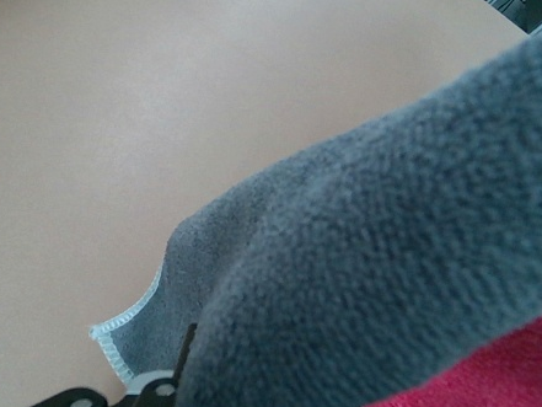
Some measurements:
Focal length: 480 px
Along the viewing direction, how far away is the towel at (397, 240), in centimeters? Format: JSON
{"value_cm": 8.0}
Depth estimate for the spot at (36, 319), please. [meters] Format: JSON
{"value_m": 0.373}
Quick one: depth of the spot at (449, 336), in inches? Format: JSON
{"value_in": 3.1}
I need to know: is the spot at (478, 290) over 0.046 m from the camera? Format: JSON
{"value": true}
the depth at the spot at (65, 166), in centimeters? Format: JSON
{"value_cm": 44.3}
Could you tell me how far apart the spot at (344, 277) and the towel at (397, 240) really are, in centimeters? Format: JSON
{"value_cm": 1.1}
